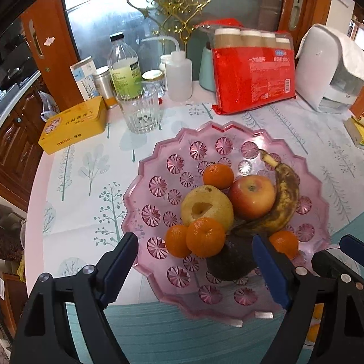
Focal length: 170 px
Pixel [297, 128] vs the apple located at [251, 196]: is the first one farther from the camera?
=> Yes
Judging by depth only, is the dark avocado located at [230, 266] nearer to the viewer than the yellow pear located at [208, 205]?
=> Yes
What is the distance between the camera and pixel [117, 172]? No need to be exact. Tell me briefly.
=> The depth is 305 mm.
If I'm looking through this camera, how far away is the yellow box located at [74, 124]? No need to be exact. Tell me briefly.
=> 322 mm.
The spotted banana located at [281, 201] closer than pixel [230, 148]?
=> Yes
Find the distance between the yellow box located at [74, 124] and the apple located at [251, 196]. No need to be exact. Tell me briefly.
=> Just about 386 mm.
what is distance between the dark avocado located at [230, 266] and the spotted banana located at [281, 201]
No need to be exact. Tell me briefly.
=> It's about 116 mm.
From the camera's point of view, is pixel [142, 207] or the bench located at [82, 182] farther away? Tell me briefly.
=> The bench located at [82, 182], it's more distant.
